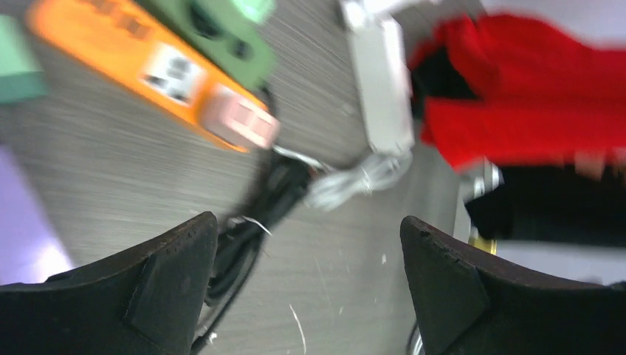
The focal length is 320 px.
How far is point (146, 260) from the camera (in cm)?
8.5
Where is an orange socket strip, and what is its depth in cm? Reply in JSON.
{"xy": [105, 31], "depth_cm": 20.2}
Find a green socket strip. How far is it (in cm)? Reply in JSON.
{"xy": [210, 22], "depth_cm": 23.9}
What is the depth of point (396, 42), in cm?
37.6
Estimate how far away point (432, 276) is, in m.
0.106
